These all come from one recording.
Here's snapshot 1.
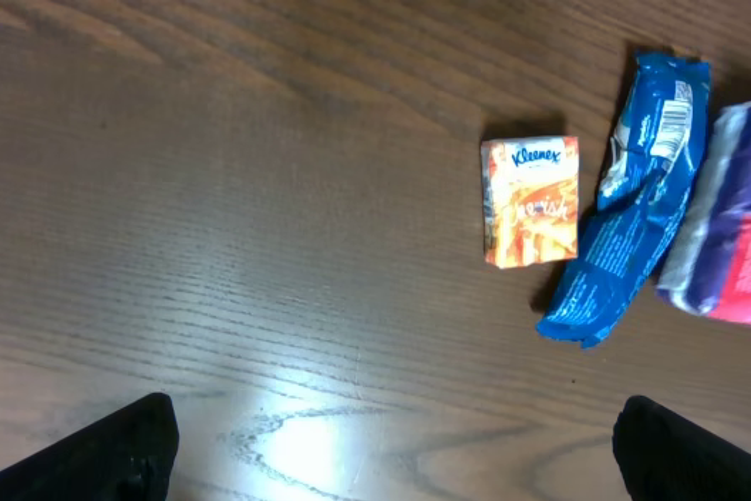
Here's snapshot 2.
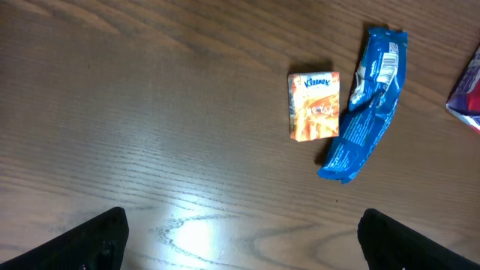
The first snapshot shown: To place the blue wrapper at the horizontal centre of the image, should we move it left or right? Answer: Left.
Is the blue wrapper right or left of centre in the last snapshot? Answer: Right.
